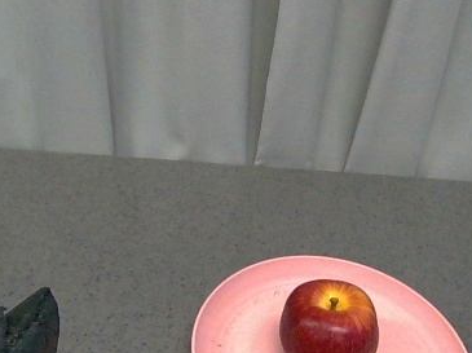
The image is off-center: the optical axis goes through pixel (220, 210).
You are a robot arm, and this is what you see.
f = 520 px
Operator: Find x, y, z, in centimeters, such that the apple is at the fingertip point plus (x, y, z) along the camera axes x right, y down, z forward.
Robot: (7.0, 6.7, 27.9)
